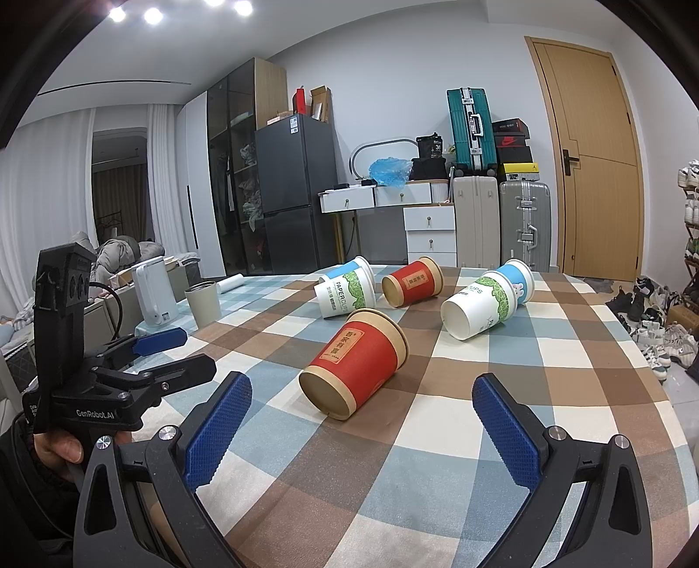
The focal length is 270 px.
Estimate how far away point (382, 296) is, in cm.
49.2
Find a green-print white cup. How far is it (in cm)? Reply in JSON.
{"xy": [486, 302], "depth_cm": 29.6}
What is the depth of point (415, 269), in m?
0.429
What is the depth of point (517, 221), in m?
1.441
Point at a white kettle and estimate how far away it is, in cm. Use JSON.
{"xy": [153, 290], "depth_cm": 69.8}
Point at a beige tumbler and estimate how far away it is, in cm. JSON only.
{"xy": [202, 296], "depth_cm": 56.3}
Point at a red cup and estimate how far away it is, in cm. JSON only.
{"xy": [362, 355], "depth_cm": 21.6}
